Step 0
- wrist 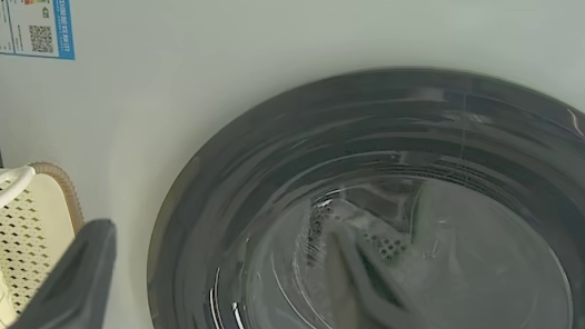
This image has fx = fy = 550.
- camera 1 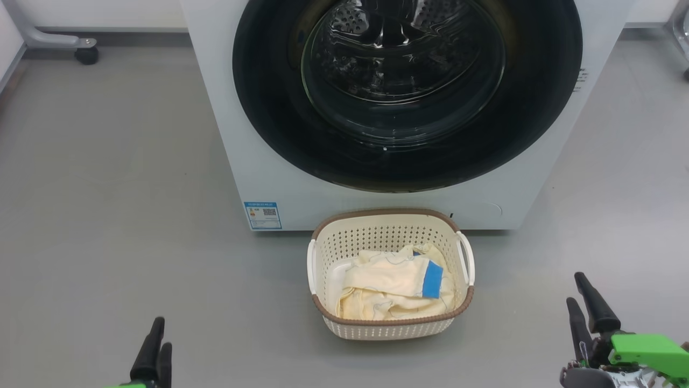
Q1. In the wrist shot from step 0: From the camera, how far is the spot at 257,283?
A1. 58.5 centimeters

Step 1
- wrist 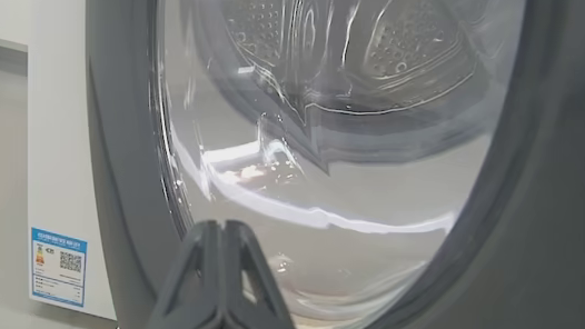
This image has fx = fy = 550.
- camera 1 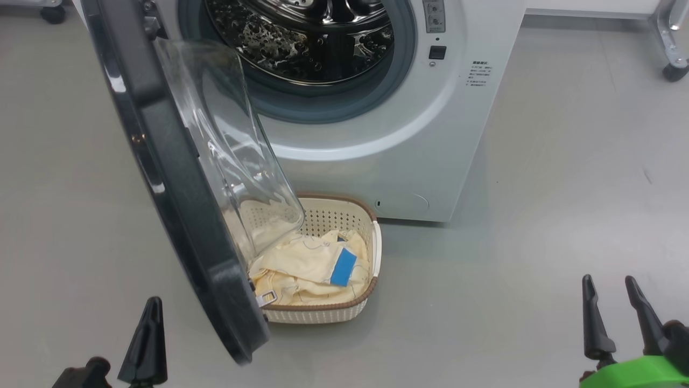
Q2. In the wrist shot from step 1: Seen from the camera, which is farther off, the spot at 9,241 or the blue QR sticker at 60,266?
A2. the spot at 9,241

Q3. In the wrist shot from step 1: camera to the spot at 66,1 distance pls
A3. 43.6 centimeters

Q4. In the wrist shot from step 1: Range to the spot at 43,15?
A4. 44.3 centimeters

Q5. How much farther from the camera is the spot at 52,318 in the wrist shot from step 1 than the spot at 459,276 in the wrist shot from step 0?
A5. 8.9 centimeters

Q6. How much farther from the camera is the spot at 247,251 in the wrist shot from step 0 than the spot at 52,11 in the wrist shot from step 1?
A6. 11.3 centimeters

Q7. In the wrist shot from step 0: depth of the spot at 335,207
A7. 54.2 centimeters

